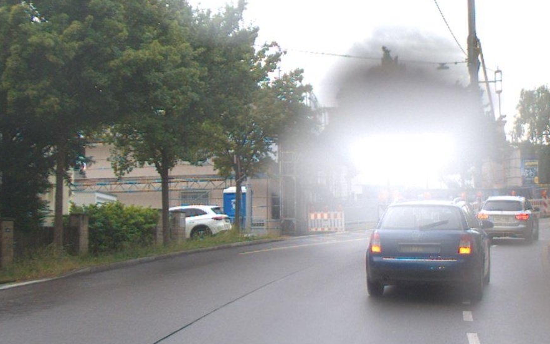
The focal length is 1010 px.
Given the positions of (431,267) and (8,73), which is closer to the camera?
(431,267)

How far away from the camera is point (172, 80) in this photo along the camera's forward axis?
21.8 metres

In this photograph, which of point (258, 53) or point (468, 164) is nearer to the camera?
point (258, 53)

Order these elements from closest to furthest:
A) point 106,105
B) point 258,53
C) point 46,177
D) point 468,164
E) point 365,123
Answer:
point 106,105 < point 46,177 < point 258,53 < point 365,123 < point 468,164

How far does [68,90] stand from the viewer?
20596 millimetres

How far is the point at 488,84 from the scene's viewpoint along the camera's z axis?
218 ft

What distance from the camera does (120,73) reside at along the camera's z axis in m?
20.4

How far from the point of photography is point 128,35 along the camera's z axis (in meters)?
20.4

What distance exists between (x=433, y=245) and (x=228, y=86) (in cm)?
1589

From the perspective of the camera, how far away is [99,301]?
15.0 metres

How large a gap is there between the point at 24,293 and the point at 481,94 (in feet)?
160

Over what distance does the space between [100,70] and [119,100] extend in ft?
4.00

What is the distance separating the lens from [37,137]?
23981mm

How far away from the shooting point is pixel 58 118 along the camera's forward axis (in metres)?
20.4

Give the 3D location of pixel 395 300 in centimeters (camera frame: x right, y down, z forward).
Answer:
(178, 180, 1482)

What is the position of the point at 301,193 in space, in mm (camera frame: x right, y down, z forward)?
(1574, 1203, 58396)

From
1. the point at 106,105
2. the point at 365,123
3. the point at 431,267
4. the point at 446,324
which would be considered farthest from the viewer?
the point at 365,123

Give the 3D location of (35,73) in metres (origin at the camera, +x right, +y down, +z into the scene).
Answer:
(-5.62, -2.18, 23.72)

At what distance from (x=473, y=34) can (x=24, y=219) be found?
44.9 metres

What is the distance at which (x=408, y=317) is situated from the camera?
42.8 feet

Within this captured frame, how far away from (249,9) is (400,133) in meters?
21.1

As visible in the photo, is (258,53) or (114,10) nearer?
(114,10)

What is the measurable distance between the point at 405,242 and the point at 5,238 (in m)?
15.4
